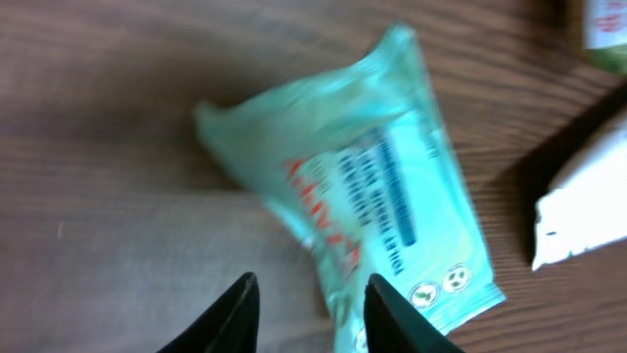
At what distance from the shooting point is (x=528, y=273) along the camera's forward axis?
0.179 m

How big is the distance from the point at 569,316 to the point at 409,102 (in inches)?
7.30

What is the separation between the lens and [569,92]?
0.154 meters

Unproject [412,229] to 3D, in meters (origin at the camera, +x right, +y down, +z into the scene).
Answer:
(0.037, 0.020, 0.114)

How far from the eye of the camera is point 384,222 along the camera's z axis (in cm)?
10.9

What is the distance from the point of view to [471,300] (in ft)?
0.475

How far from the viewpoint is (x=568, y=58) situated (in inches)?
5.86

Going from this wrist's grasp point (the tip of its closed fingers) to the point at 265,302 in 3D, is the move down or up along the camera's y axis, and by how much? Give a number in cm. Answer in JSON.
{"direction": "down", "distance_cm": 2.2}

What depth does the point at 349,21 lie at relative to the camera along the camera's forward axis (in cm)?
12.0

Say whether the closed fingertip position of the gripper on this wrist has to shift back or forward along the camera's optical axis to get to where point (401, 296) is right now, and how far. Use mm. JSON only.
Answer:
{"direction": "back", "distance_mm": 18}

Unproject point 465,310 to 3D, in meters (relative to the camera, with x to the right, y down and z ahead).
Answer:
(0.072, 0.063, 0.146)

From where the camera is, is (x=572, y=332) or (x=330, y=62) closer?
(x=330, y=62)

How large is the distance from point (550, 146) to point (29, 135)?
0.221 m

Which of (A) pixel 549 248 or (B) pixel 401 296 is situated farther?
(A) pixel 549 248

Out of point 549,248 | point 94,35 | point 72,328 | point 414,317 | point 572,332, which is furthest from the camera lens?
point 572,332

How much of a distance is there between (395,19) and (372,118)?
0.145 ft

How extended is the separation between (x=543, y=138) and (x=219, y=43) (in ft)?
0.517

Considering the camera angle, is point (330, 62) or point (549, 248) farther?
point (549, 248)

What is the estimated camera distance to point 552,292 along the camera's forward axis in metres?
0.188

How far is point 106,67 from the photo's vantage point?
10.5 cm

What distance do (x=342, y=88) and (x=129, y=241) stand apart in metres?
0.100

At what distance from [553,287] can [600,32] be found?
0.146 meters

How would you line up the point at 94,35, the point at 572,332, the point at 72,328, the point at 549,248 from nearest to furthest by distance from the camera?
the point at 94,35 < the point at 72,328 < the point at 549,248 < the point at 572,332

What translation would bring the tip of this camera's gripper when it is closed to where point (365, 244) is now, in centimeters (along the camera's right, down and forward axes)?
(1.9, -1.1, 1.4)

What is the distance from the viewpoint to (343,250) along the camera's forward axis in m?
0.109

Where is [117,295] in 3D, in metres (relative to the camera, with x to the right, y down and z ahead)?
(-0.077, 0.048, 0.125)

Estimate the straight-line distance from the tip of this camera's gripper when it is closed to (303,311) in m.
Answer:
0.061
